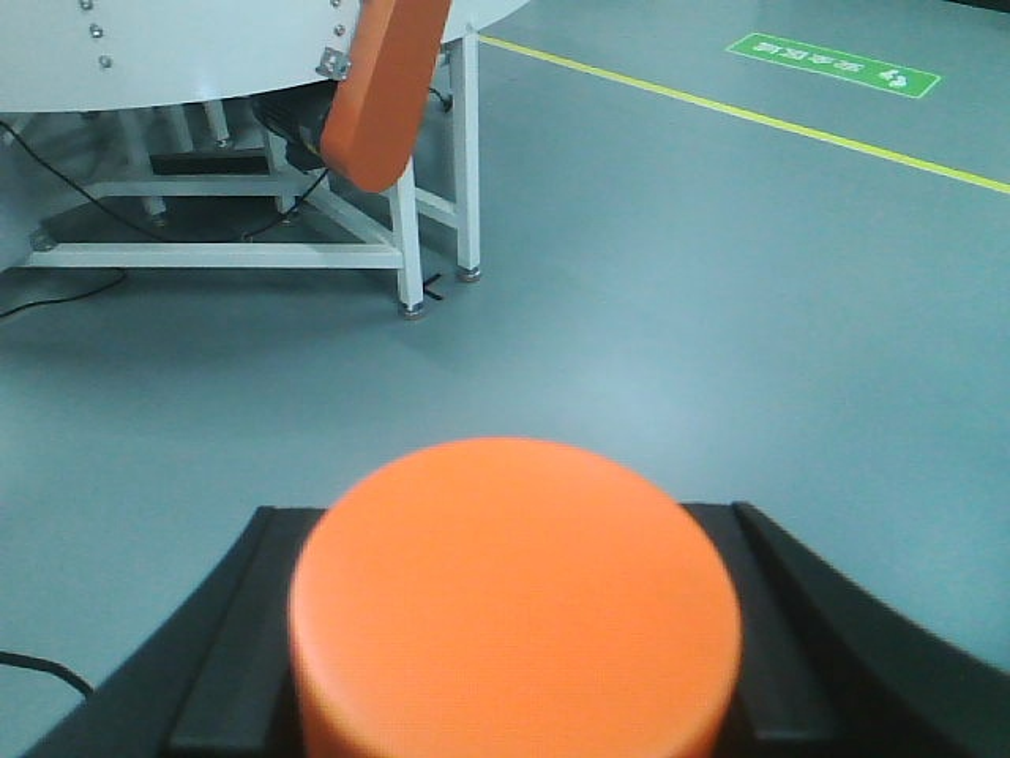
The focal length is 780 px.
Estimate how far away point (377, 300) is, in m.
1.886
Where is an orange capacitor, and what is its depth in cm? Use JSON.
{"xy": [507, 599], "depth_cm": 7.6}
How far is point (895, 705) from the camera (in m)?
0.083
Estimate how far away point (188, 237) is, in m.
2.072
